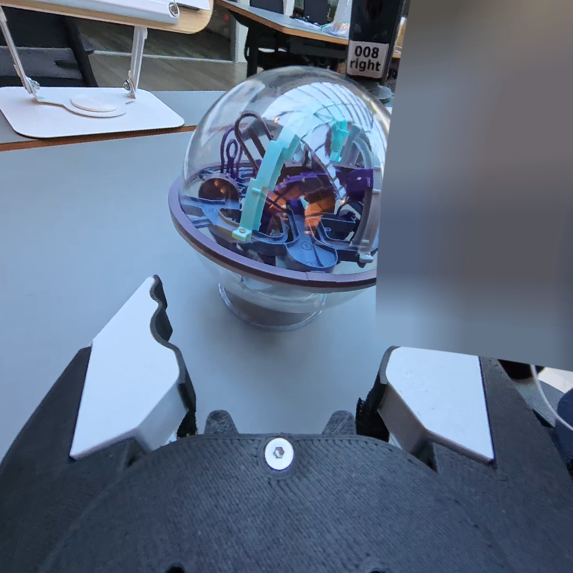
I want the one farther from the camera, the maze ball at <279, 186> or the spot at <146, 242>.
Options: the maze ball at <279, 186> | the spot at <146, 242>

the spot at <146, 242>

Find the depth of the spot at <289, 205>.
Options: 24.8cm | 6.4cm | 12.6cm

12.6cm

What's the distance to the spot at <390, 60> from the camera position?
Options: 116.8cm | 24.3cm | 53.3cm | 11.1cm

24.3cm

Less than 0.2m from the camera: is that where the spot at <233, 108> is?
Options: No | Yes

Yes

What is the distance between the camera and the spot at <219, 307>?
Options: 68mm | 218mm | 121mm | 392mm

218mm

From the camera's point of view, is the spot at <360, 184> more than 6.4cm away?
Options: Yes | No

Yes

